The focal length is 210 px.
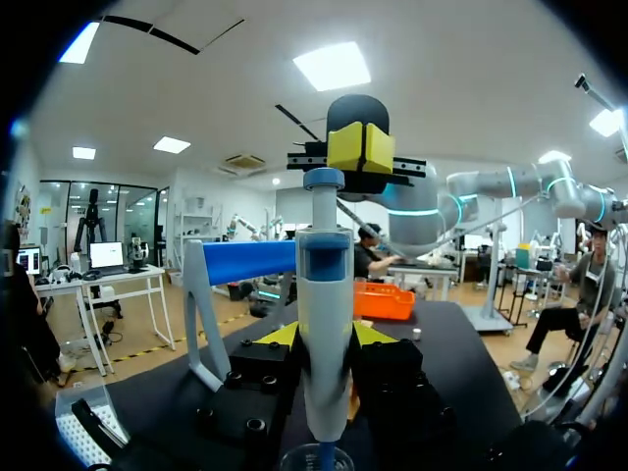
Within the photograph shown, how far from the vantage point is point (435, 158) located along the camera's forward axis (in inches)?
132.50

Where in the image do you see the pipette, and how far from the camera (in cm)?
(324, 325), 8.9 cm

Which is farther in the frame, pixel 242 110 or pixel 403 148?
pixel 403 148

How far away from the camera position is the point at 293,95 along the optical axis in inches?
75.77

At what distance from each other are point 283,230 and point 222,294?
1.62 m

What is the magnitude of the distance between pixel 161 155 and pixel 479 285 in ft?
23.36

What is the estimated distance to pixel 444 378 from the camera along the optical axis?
0.31 metres

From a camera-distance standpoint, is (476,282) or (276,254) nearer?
(276,254)

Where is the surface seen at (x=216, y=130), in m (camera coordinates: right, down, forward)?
(-1.637, -1.757, 2.498)

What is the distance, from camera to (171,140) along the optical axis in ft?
7.99

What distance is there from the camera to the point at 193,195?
413.9cm

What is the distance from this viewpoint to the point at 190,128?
227.7 centimetres

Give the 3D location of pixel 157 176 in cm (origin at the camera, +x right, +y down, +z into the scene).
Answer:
(-446.0, -186.4, 401.6)

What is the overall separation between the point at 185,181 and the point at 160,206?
141.9cm

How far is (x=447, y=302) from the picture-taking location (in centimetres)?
79.5

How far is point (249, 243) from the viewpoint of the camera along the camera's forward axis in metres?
0.37

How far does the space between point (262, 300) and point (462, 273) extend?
4.42m

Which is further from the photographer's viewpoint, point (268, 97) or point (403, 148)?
point (403, 148)
